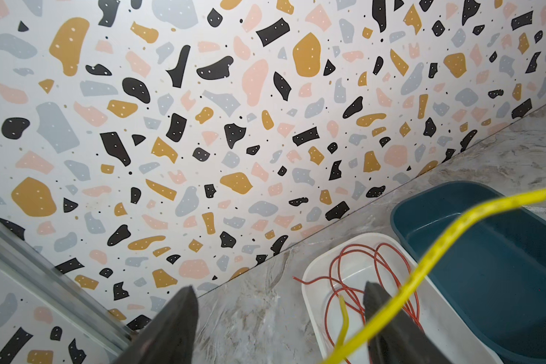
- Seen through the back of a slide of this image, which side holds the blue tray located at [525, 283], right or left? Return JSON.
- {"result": "left"}
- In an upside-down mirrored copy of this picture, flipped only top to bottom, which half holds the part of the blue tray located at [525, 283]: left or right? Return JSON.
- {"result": "right"}
